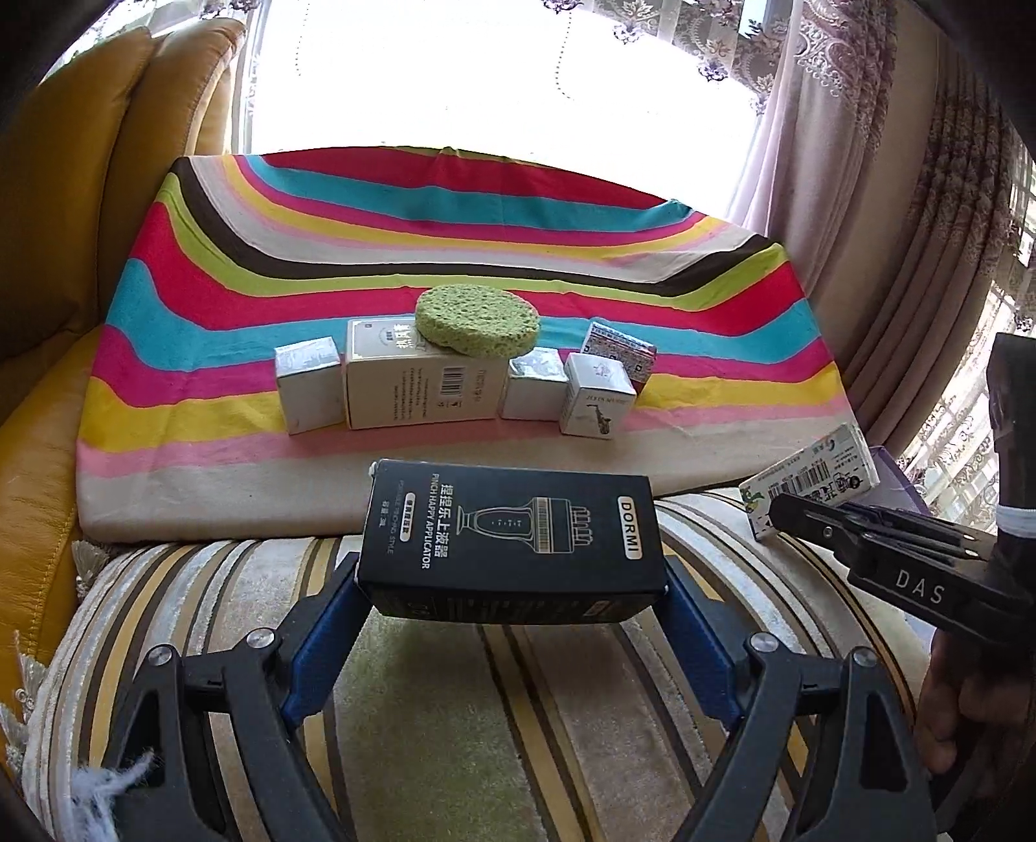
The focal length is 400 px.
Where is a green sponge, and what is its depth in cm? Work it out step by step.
Location: (472, 320)
Edge pixels: (415, 312), (538, 329)
Size in the image = sqrt((538 - 415)**2 + (329 - 312)**2) = 124 px
Actual size ~ 7.2 cm
Distance from the camera = focal length * actual size / size in the image = 400 * 7.2 / 124 = 23.2 cm
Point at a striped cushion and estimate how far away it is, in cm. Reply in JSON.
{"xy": [447, 732], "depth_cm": 9.3}
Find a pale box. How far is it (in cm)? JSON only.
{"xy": [307, 370], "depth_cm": 19.7}
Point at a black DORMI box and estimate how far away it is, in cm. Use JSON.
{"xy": [458, 542], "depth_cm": 9.9}
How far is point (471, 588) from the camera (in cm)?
9.2
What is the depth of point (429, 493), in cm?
10.6
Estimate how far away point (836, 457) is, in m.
0.144
